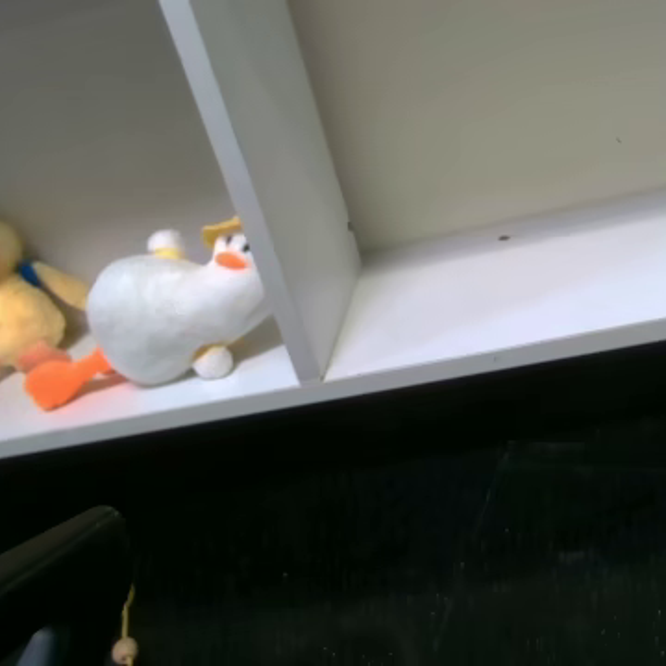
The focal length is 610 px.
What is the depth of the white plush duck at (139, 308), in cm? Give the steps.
Real size ≈ 7.4 cm
Edges: (130, 257), (153, 383)
Size in the image = sqrt((153 - 130)^2 + (383 - 257)^2) = 128 px
Distance = focal length * real size / size in the image = 610 * 7.4 / 128 = 35.3 cm
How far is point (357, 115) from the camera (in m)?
0.45
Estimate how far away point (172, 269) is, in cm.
34.2
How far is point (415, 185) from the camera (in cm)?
47.7
